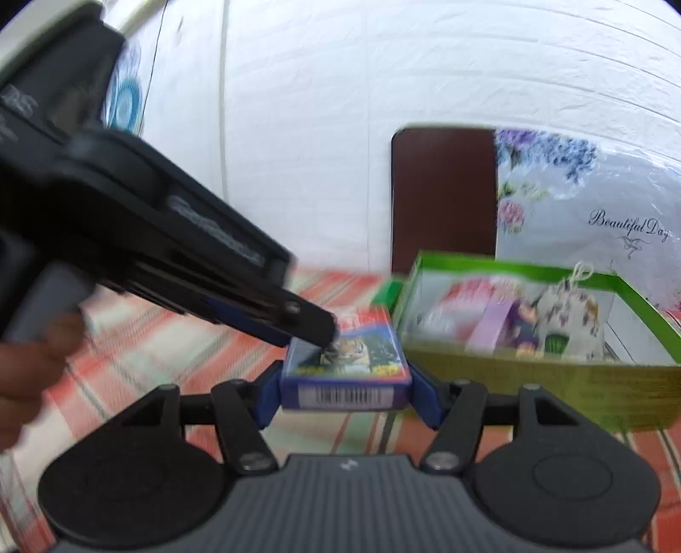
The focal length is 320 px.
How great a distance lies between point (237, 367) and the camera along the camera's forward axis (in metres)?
0.288

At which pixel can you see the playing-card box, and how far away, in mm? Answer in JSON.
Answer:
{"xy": [345, 369], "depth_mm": 119}

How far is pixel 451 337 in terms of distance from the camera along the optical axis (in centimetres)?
25.4

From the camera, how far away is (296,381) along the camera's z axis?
0.113m

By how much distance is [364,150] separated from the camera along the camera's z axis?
19.41 inches

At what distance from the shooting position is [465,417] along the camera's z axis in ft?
0.240

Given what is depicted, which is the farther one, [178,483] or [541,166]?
[541,166]

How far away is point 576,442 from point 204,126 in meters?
0.772

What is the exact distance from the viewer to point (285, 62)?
47.6 centimetres

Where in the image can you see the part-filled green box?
[633,293]

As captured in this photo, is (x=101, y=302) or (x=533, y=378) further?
(x=101, y=302)

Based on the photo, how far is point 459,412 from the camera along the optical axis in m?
0.076

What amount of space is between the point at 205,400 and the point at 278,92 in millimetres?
597

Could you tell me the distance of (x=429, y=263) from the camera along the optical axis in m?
0.374

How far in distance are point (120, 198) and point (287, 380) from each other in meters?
0.084

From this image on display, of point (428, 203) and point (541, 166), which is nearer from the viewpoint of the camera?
point (541, 166)

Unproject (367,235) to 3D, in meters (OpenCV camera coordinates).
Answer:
(0.032, -0.099, 0.544)

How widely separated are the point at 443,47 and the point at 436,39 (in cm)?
2.0

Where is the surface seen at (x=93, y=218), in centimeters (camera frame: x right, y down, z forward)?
(-7.0, -2.1, 6.4)
